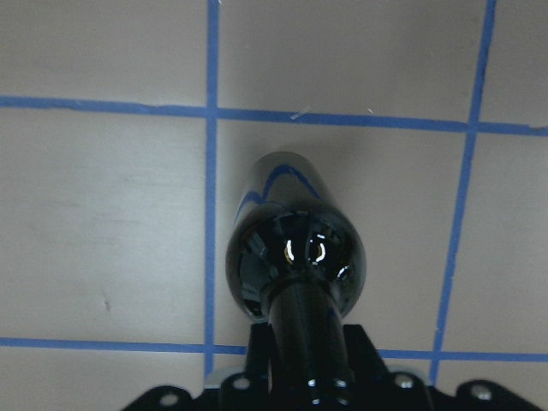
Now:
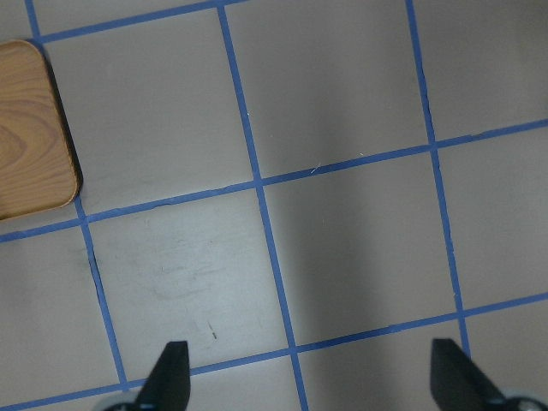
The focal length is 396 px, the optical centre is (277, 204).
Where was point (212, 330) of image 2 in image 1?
[105, 299]
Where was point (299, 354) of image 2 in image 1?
[215, 356]
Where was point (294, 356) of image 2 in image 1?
[209, 356]
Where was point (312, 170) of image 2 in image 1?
[294, 116]
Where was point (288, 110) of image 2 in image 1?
[282, 13]
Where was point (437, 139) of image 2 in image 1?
[480, 120]
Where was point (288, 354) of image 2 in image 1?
[202, 351]
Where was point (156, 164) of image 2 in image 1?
[64, 44]
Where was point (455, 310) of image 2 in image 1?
[430, 349]
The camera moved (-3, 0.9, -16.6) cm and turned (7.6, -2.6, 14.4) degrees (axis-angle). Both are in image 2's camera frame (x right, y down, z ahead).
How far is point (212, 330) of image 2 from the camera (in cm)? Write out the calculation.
Match in image 1: (105, 299)
Lens distortion: small
Without the rotation = (105, 299) rotated by (-7.6, 2.6, -14.4) degrees = (154, 394)
Parallax in y = 394 − 330 = 64 px
Pixels from centre = 394 − 204 = 190 px
Depth = (focal length × move down − pixels from centre × move ahead) ÷ parallax = (396 × 0.9 − 190 × (-16.6)) ÷ 64 = (356.4 − (-3154)) ÷ 64 = 3510.4 ÷ 64 = 54.9 cm
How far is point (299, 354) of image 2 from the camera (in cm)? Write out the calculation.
Match in image 1: (215, 356)
Lens distortion: small
Without the rotation = (215, 356) rotated by (-7.6, 2.6, -14.4) degrees = (279, 428)
Parallax in y = 428 − 354 = 74 px
Pixels from centre = 428 − 204 = 224 px
Depth = (focal length × move down − pixels from centre × move ahead) ÷ parallax = (396 × 0.9 − 224 × (-16.6)) ÷ 74 = (356.4 − (-3718.4)) ÷ 74 = 4074.8 ÷ 74 = 55.1 cm
